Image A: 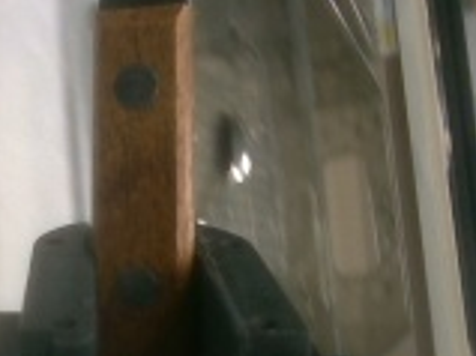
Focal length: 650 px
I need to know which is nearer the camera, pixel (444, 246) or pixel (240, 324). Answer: pixel (240, 324)
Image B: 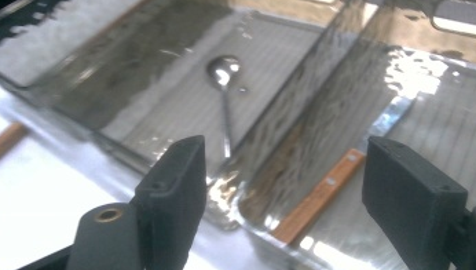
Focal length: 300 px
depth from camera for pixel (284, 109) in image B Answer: 20.9 centimetres
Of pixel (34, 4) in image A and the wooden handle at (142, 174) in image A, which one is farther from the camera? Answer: pixel (34, 4) in image A
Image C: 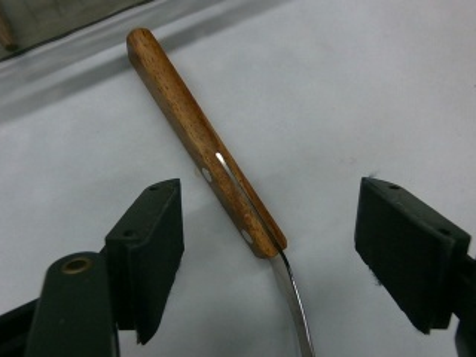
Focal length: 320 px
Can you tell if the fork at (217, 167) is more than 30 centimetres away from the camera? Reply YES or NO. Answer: NO
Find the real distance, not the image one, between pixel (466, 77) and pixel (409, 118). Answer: 3.4 centimetres
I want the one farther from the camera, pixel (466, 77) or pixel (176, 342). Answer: pixel (466, 77)
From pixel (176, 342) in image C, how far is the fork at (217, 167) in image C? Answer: 6.5 centimetres
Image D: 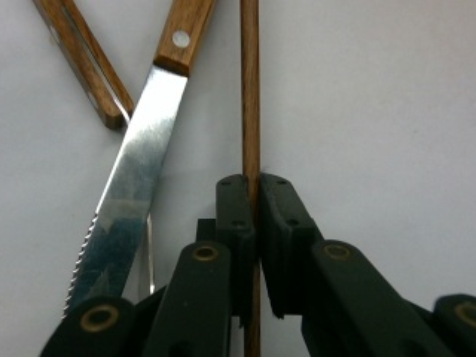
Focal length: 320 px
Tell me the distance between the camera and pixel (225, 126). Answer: 12.1 centimetres
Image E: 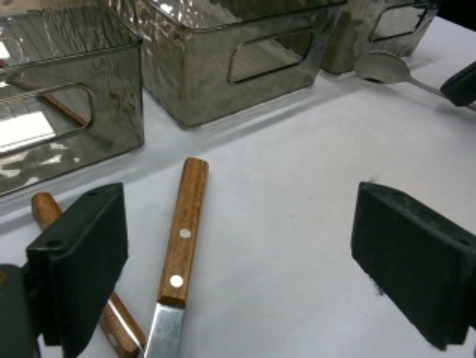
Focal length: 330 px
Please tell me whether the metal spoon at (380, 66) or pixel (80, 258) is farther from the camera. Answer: the metal spoon at (380, 66)
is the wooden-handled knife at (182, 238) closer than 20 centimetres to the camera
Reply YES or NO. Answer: YES
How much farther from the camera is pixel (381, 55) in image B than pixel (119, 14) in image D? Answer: 17.5 centimetres
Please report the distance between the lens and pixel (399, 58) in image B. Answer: 29.6 centimetres
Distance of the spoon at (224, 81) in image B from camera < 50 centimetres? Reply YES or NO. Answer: YES
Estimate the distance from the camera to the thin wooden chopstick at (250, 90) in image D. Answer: 9.7 centimetres
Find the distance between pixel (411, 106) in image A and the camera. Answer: 153.6 centimetres
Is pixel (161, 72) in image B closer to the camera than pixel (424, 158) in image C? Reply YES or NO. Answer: NO
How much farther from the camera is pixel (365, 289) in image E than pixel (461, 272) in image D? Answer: 5.4 centimetres
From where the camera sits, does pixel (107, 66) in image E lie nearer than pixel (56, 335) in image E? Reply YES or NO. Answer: NO
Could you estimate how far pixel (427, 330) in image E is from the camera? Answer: 7.4 centimetres
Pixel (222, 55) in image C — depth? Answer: 13.9 centimetres
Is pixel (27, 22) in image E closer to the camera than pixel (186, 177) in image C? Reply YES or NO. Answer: NO
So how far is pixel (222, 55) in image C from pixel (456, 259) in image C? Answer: 11.3 centimetres
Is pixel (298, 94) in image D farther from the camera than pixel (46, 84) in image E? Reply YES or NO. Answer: NO
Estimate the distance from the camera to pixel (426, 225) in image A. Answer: 150.0 centimetres
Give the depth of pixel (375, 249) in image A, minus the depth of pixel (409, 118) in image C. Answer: 32.7 centimetres
